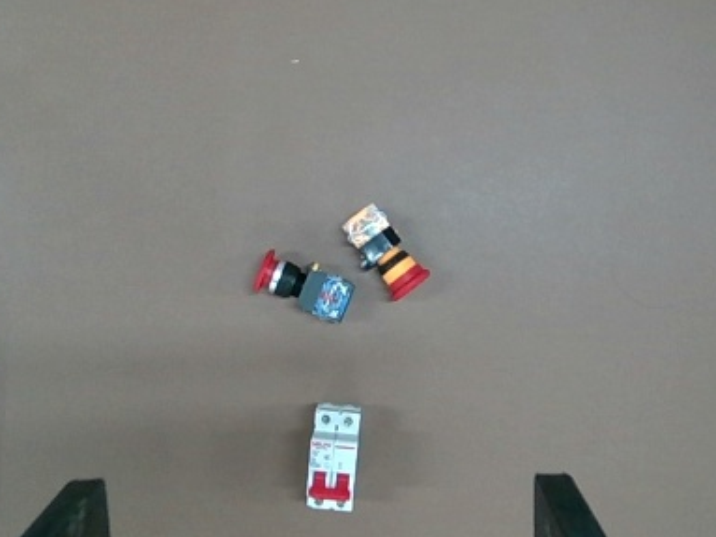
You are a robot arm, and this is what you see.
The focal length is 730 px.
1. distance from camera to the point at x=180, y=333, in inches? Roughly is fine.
Close to 24 inches.
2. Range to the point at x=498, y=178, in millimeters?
Roughly 608 millimeters.
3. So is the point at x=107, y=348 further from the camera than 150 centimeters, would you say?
no
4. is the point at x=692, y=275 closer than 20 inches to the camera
no
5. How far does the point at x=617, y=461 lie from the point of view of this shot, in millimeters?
Approximately 609 millimeters.
